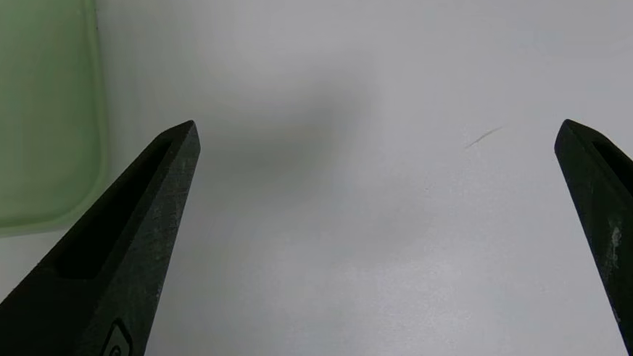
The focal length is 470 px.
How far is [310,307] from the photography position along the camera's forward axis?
0.252 metres

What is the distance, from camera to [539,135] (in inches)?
10.29

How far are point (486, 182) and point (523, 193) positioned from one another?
0.022 meters

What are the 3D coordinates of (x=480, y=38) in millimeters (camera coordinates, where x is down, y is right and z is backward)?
(-80, 93, -260)

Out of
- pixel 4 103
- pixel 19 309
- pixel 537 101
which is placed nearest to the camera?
pixel 19 309

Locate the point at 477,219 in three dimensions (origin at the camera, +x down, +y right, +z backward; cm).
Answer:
(2.3, 8.9, -25.8)

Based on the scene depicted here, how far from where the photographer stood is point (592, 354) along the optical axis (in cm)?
26.1

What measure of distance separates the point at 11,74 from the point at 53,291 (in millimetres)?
219

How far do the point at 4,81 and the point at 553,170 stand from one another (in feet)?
0.974

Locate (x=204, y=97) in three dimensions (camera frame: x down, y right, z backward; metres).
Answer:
(-0.043, -0.059, -0.249)

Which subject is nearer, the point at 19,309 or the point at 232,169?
the point at 19,309

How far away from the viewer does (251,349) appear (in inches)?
9.81

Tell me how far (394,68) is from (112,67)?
0.150 m

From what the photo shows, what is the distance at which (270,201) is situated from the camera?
0.823 feet

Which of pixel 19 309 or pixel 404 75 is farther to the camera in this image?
pixel 404 75

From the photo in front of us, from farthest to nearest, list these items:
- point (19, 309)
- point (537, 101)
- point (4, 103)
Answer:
point (537, 101) > point (4, 103) > point (19, 309)

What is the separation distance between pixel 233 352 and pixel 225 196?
0.265ft

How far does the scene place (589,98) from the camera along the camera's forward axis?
26.4cm

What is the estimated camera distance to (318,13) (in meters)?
0.254

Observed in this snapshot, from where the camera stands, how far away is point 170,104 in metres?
0.248

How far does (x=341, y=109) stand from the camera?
25.4 cm

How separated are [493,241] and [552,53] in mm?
114
